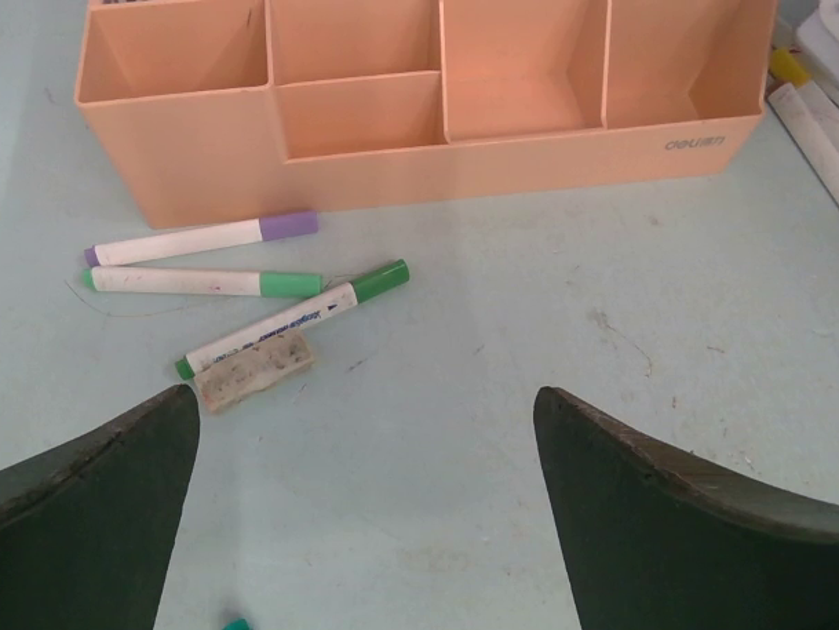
<question>lateral offset of the white marker located at [108, 279] from the gripper fingers? Answer in centimeters. Number only. Positive means right.</question>
<answer>-13.0</answer>
<question>Robot, how far forward along the gripper's pointing direction is the white marker located at [108, 279] from your fingertips? Answer in centimeters. Number only.</question>
<answer>13.1</answer>
